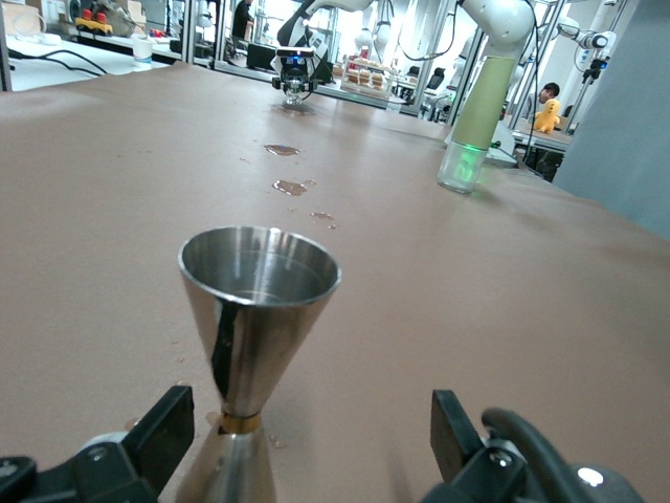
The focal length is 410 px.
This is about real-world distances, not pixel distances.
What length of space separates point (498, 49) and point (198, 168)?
90.8 centimetres

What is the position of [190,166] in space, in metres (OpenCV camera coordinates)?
(-0.201, -0.122, 0.548)

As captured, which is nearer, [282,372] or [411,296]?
[282,372]

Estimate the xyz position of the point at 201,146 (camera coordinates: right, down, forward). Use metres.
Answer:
(-0.218, -0.175, 0.646)

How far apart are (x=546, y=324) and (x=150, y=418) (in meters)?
0.35

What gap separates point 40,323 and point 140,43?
55.94 inches

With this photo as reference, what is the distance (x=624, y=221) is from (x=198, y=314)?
3.226 feet

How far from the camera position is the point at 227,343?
0.344 ft

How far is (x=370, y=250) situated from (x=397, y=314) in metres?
0.12

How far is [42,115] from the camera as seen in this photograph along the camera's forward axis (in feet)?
1.96

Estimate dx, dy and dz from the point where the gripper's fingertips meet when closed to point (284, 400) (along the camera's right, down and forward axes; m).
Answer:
(-0.020, 0.019, 0.062)

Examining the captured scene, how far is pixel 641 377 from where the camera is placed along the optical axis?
0.33m

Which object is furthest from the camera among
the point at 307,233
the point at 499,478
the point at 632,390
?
the point at 307,233

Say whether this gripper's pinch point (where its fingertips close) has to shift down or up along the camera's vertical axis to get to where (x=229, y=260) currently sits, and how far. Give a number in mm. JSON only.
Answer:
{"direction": "up", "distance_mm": 61}

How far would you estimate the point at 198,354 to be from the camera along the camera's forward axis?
0.797 feet

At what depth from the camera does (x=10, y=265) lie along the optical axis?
0.906ft

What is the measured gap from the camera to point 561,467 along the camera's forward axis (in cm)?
9.6

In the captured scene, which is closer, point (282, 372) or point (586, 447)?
point (282, 372)

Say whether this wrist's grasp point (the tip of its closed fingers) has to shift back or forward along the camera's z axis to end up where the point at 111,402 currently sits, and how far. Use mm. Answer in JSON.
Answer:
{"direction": "forward", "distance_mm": 37}

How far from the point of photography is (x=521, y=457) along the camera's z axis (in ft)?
0.34

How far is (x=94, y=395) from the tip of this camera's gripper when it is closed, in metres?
0.12

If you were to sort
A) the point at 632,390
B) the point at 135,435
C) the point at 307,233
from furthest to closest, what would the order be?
the point at 307,233
the point at 632,390
the point at 135,435

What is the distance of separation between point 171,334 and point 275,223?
20.8 centimetres

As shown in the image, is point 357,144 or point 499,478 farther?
point 357,144

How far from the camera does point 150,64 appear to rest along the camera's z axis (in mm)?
1412

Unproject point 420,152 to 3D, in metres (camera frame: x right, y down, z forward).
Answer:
(0.212, -0.267, 1.048)

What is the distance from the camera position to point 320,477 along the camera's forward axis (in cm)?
19.1
